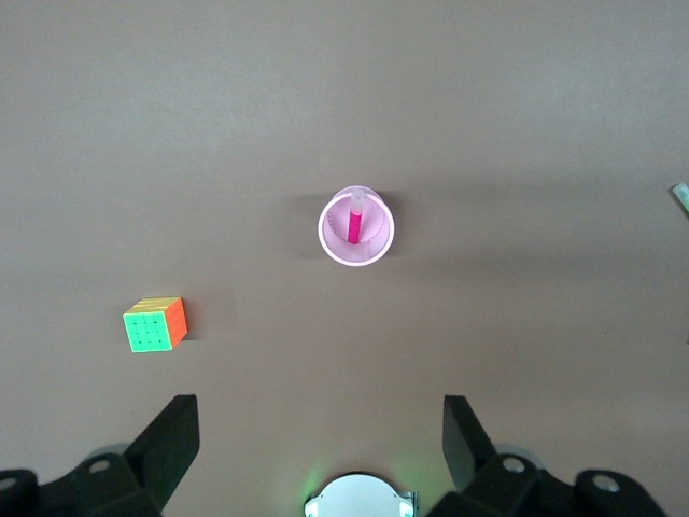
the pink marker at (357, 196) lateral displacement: Right: 0.9in.
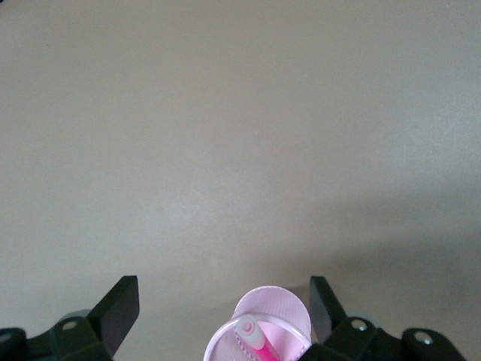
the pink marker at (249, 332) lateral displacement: Right: 0.6in.
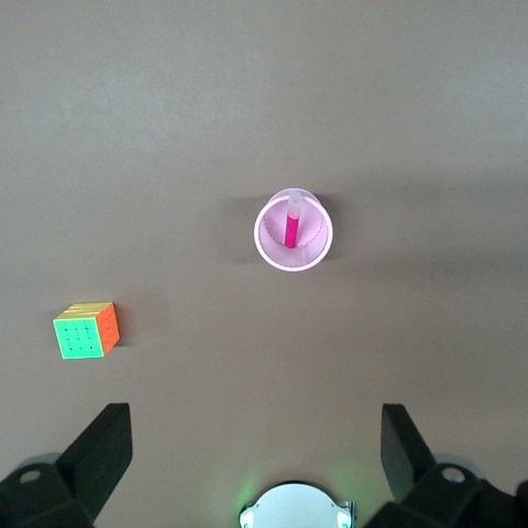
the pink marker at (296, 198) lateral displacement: Right: 0.9in.
